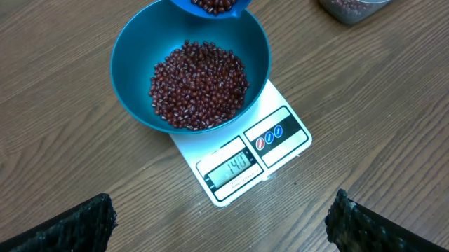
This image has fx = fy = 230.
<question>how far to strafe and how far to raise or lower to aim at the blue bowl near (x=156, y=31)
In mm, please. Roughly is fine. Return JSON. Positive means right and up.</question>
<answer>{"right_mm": -86, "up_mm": 54}</answer>
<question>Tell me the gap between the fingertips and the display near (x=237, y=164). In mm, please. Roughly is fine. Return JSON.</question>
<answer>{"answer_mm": 195}</answer>
